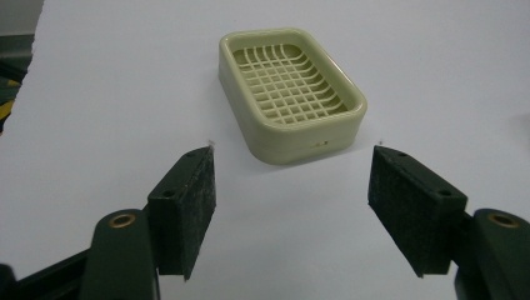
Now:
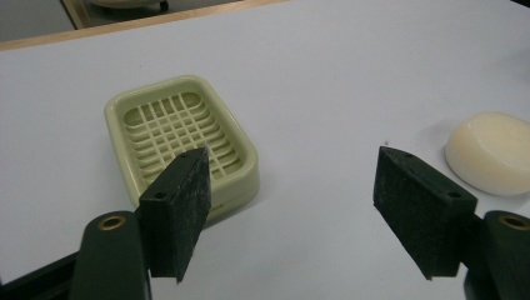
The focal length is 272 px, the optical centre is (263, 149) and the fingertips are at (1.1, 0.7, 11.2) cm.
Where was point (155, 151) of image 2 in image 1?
[263, 89]
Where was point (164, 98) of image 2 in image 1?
[267, 45]
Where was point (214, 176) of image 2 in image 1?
[317, 118]
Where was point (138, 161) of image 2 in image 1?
[252, 94]
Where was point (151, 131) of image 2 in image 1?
[257, 72]
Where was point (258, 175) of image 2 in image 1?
[360, 123]
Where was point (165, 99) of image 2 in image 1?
[268, 46]
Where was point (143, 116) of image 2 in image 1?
[247, 58]
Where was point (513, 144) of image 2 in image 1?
out of view
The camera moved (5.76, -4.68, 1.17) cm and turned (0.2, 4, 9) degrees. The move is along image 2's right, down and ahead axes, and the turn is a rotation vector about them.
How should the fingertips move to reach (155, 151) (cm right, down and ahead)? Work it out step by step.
Match in image 1: (263, 89)
Lens distortion: small
Without the rotation = (263, 89) rotated by (-0.2, -4, -9) degrees = (235, 92)
Parallax in x = 235 - 155 = 80 px
Pixels from centre = 235 - 263 = -28 px
Depth = (focal length * move right - pixels from centre * move ahead) / parallax = (272 * 5.76 - (-28) * 1.17) / 80 = (1566.72 - (-32.76)) / 80 = 1599.48 / 80 = 20.0 cm
Right of the camera = (x - centre x) * depth / focal length = (155 - 263) * 20.0 / 272 = -7.9 cm
Down from the camera = (y - centre y) * depth / focal length = (151 - 149) * 20.0 / 272 = 0.1 cm
Offset = (right, down, depth) - fingertips = (-7.9, 0.1, 20.0) - (1.1, 0.7, 11.2) = (-9.0, -0.6, 8.8) cm
Between the fingers? no
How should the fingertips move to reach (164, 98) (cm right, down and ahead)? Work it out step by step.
Match in image 1: (267, 45)
Lens distortion: small
Without the rotation = (267, 45) rotated by (-0.2, -4, -9) degrees = (232, 48)
Parallax in x = 232 - 164 = 68 px
Pixels from centre = 232 - 263 = -31 px
Depth = (focal length * move right - pixels from centre * move ahead) / parallax = (272 * 5.76 - (-31) * 1.17) / 68 = (1566.72 - (-36.27)) / 68 = 1602.99 / 68 = 23.6 cm
Right of the camera = (x - centre x) * depth / focal length = (164 - 263) * 23.6 / 272 = -8.6 cm
Down from the camera = (y - centre y) * depth / focal length = (98 - 149) * 23.6 / 272 = -4.4 cm
Offset = (right, down, depth) - fingertips = (-8.6, -4.4, 23.6) - (1.1, 0.7, 11.2) = (-9.7, -5.1, 12.4) cm
Between the fingers? no
